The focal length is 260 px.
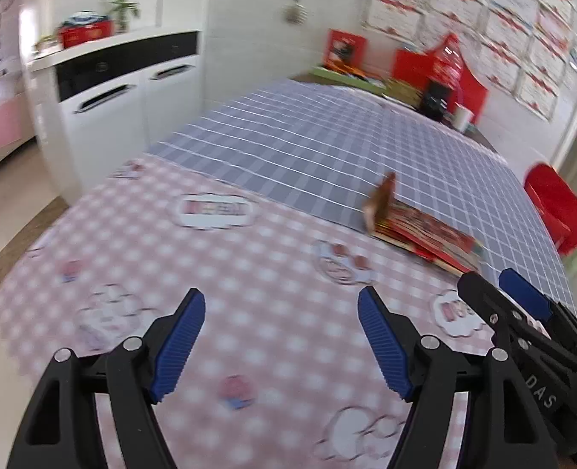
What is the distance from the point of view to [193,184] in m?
0.305

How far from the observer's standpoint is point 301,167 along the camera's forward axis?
0.368m

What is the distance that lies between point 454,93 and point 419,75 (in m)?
0.158

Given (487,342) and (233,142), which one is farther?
(233,142)

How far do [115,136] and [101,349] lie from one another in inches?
43.22

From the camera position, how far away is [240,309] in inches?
8.16

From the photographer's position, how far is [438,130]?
67.4cm

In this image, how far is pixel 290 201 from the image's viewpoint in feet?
1.026

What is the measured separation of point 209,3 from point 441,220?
1.527 m

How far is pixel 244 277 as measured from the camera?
229 mm

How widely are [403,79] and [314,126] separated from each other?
2.253ft

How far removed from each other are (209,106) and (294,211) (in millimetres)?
1430

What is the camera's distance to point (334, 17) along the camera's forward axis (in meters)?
0.890

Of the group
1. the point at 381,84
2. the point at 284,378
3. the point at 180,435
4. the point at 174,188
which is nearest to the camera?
the point at 180,435

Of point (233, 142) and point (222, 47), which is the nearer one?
point (233, 142)

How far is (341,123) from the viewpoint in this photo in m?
0.528

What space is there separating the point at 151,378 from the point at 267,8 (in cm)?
145.0

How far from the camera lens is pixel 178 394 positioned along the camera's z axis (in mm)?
149

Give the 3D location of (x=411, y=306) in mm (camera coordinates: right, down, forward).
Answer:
(122, 72, 233)

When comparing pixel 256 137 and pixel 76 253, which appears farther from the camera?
pixel 256 137

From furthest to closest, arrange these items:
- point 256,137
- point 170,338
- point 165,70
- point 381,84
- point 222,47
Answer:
point 222,47 > point 165,70 > point 381,84 > point 256,137 > point 170,338

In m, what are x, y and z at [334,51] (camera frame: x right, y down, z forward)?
(0.209, -0.794, 0.932)

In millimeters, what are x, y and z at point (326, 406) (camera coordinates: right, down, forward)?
(28, 126, 161)
